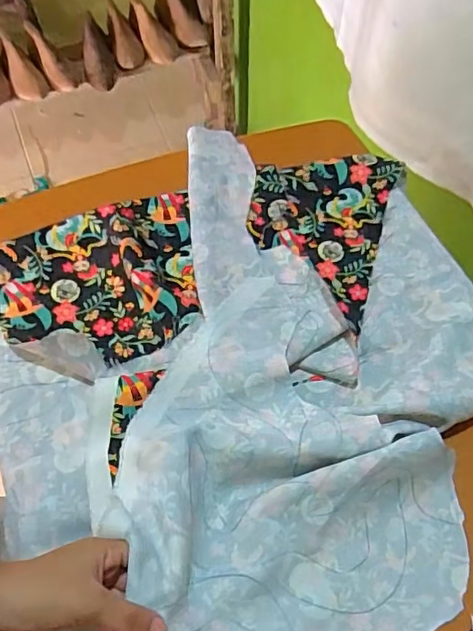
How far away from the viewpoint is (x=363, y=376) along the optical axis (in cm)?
50.6

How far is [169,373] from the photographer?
469mm

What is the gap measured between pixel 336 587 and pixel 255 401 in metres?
0.171

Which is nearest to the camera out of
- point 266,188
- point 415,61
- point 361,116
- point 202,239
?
point 202,239

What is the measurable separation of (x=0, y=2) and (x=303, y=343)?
175.2cm

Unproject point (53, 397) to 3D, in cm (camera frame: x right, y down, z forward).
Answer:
(-16.6, 7.7, 48.6)

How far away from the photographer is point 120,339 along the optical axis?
1.709ft

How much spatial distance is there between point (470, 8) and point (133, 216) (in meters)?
0.408

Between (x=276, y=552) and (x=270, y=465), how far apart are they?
7.1cm

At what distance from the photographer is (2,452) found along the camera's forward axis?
1.508 feet

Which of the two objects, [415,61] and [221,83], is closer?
[415,61]

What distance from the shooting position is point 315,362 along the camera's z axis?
497mm

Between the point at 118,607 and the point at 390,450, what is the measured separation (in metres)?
0.240

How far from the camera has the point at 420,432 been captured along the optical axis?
0.424 m

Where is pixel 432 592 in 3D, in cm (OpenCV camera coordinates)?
(16.1, 22.7, 39.6)

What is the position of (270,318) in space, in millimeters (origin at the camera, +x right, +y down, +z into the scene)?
(33, 6, 512)

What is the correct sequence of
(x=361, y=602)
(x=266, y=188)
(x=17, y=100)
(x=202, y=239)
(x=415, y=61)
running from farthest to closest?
1. (x=17, y=100)
2. (x=415, y=61)
3. (x=266, y=188)
4. (x=202, y=239)
5. (x=361, y=602)

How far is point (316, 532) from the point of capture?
41.1 centimetres

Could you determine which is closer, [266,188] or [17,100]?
[266,188]

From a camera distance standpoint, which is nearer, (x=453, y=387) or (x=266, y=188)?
(x=453, y=387)

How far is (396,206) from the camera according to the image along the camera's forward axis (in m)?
0.607

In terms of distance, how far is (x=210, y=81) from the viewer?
4.947ft

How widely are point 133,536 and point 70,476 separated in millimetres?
105
